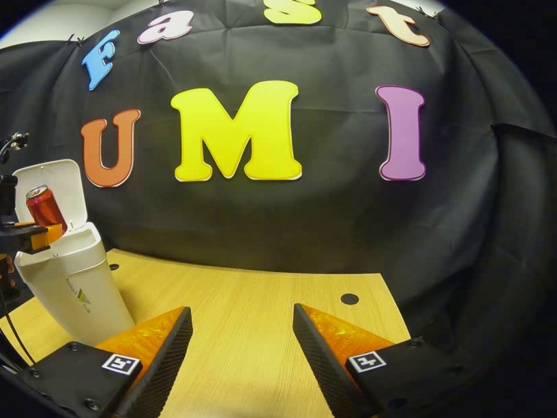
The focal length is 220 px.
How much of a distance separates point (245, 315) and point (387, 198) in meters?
0.518

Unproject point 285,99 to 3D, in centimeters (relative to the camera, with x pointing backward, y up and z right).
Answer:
(-50.9, 32.4, 2.9)

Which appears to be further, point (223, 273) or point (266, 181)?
point (223, 273)

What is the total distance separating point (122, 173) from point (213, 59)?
20.43 inches

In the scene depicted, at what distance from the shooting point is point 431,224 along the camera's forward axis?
0.573m

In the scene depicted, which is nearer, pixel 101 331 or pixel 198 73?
pixel 101 331

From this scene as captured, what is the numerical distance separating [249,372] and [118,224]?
2.321 ft

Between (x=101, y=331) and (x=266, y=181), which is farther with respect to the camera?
(x=266, y=181)

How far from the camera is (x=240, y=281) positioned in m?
0.640

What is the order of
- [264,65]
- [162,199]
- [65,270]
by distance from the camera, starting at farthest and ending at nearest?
[162,199] > [264,65] > [65,270]

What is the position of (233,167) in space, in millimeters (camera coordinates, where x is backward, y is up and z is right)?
(-565, 127, -117)

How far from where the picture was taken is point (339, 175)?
55.2cm

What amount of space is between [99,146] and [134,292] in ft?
1.963

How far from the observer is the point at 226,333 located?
42.3 cm

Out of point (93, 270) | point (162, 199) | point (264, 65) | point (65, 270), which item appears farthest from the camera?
point (162, 199)

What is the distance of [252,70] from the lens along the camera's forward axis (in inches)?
19.58

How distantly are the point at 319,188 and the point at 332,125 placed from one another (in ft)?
0.632

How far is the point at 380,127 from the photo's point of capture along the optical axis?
50.5cm

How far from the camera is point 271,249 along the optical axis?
65.5 centimetres

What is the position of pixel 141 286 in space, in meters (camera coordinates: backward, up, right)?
(-0.549, -0.278, -0.421)

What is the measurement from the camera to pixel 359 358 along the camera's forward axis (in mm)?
70

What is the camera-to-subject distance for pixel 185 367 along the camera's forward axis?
0.976 ft

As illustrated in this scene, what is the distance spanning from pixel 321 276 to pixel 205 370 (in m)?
0.484
